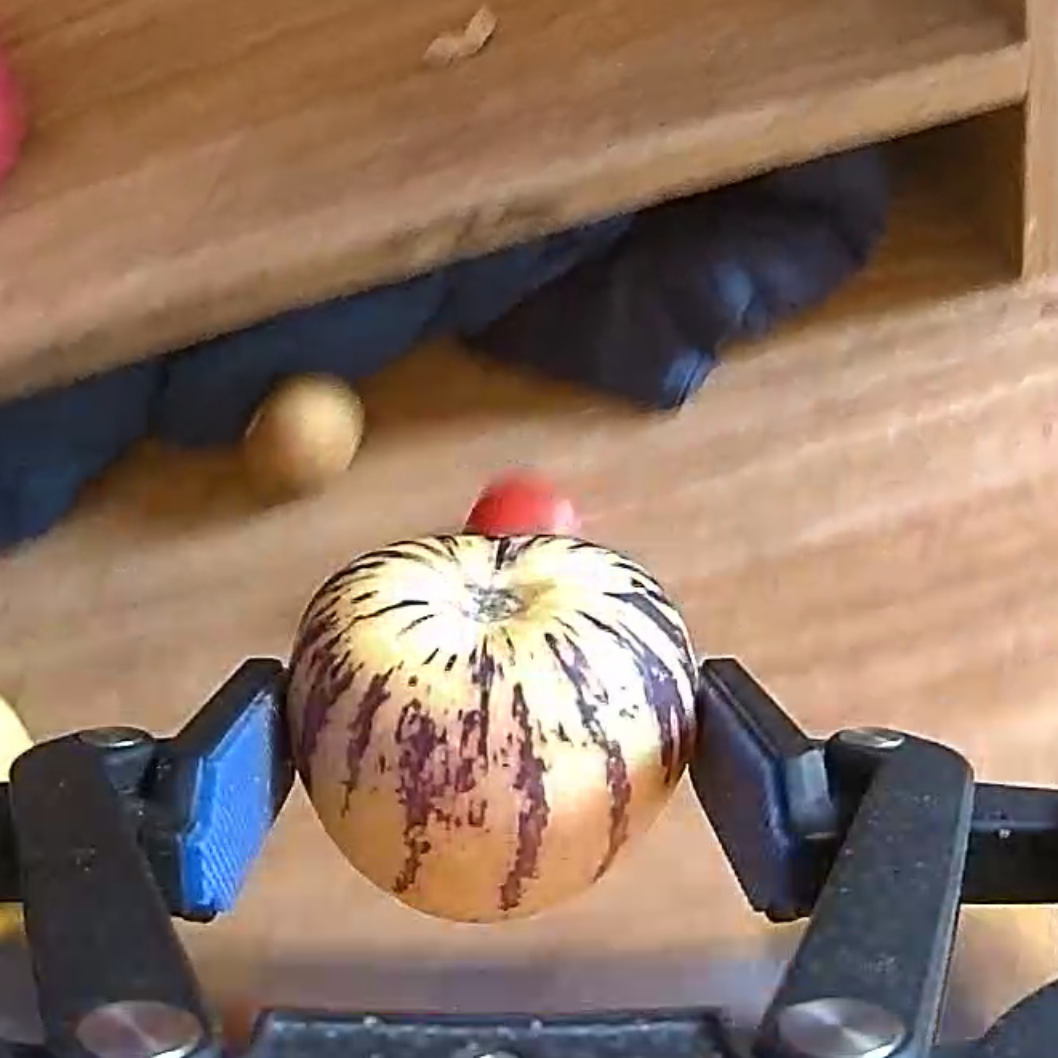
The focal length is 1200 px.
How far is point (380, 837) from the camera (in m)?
0.12
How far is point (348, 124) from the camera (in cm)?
27.0
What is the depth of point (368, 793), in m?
0.12
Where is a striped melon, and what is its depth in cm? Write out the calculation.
Location: (482, 700)
Endpoints: (288, 724), (691, 731)
Apparent size = √((691 - 288)² + (731 - 724)²) = 403 px
True size ≈ 4.3 cm
Depth = focal length × true size / apparent size = 1200 × 4.3 / 403 = 12.8 cm
